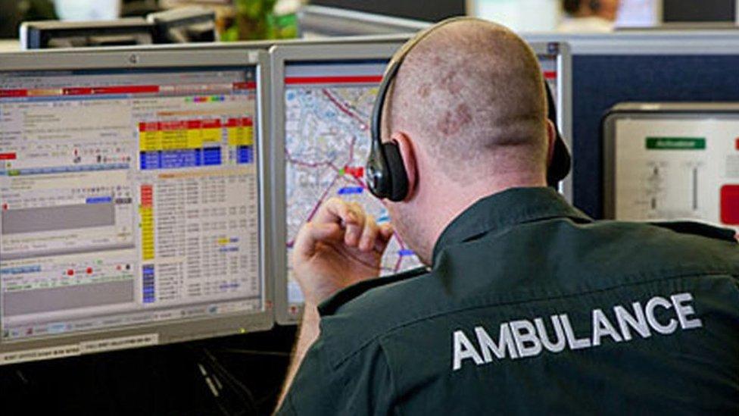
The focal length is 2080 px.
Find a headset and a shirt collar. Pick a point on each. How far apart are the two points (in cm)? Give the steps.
Headset: at (389, 151), depth: about 209.1 cm
Shirt collar: at (506, 214), depth: about 201.3 cm
Difference in the image plane: about 12.9 cm
Depth difference = 209.1 - 201.3 = 7.8 cm
Distance = sqrt(difference in the image plane^2 + depth difference^2) = sqrt(12.9^2 + 7.8^2) = 15.1 cm
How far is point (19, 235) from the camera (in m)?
2.374
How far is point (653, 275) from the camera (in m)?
1.981
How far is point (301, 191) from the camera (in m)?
2.539
